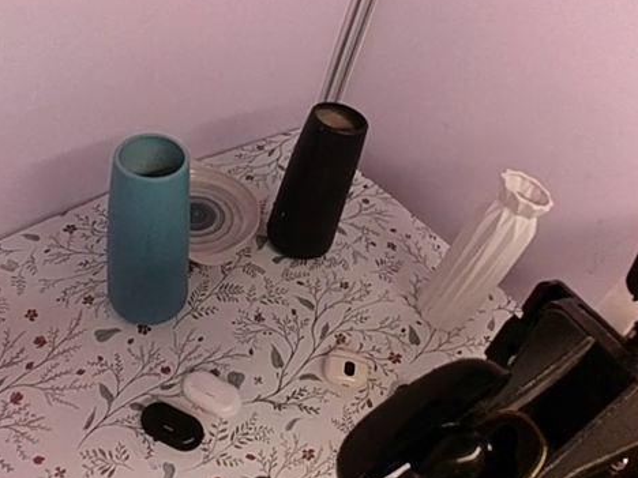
Operator: A shout from the camera bounces off each object. Which of the black vase @ (x=318, y=180) or the teal vase @ (x=147, y=204) sends its echo back slower?
Robot: The black vase.
Operator: If the white ribbed vase @ (x=496, y=237) were turned to face the black vase @ (x=318, y=180), would it be facing to the left or right in the photo?
Robot: Left.
Operator: In a horizontally flipped copy of this image, which side of the teal vase @ (x=147, y=204) would the white ribbed vase @ (x=496, y=237) be on, right or left?
Robot: Left.
Operator: To crop this photo so the black vase @ (x=318, y=180) is cut out but the teal vase @ (x=147, y=204) stays in, which side should be trimmed: right or left?
Robot: Right.
Operator: Would the black vase @ (x=318, y=180) need a longer hook than the teal vase @ (x=147, y=204) to pull it in to the camera?
Robot: Yes.
